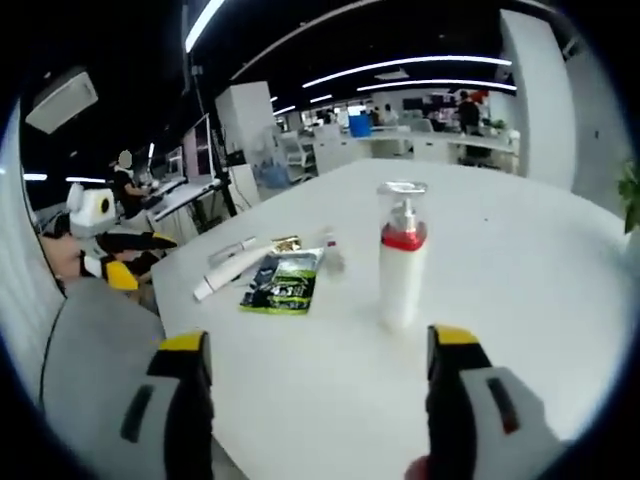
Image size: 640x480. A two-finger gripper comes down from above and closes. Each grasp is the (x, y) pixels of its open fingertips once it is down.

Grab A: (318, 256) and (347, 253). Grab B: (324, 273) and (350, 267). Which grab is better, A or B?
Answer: A

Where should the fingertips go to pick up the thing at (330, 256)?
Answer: [[320, 255], [343, 250]]

